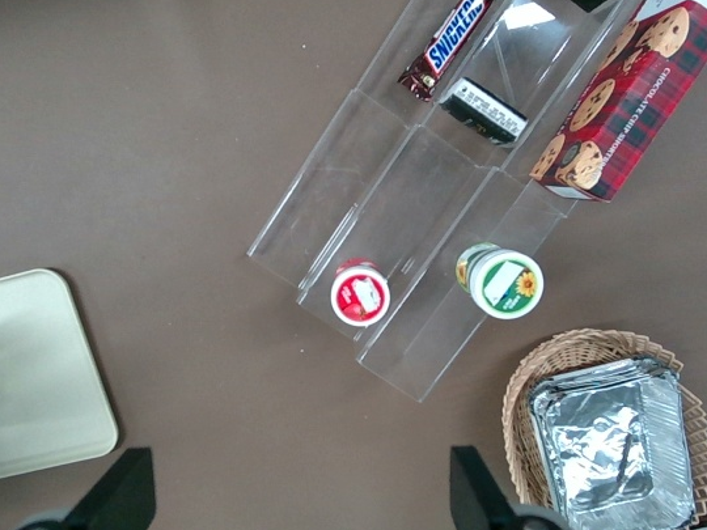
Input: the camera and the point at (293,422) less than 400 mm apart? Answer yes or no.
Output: no
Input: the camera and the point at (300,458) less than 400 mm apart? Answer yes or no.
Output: no
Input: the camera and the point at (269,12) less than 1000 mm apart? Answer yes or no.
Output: yes
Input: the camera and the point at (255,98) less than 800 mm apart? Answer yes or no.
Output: yes
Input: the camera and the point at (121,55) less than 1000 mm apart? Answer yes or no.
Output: yes
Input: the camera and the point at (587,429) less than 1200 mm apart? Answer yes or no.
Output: yes
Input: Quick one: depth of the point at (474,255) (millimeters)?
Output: 446 mm
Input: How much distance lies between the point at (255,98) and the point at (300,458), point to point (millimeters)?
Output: 443 mm
